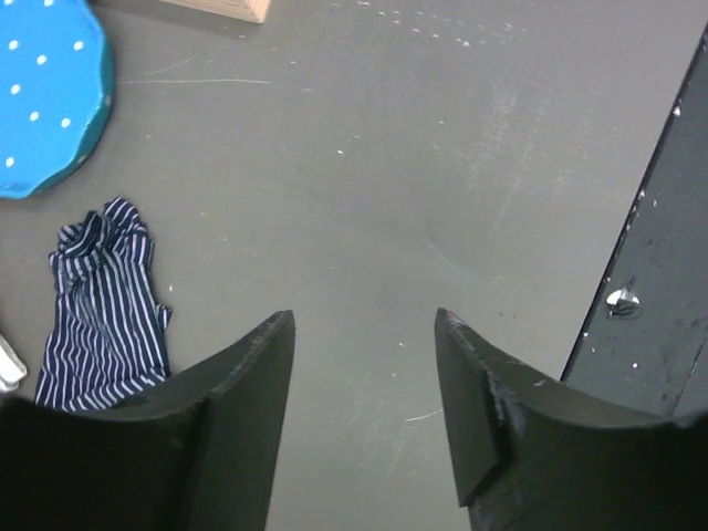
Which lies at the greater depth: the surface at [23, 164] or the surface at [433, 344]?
The surface at [23, 164]
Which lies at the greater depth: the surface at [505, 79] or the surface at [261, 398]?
The surface at [505, 79]
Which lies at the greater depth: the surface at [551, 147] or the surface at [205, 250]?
The surface at [205, 250]
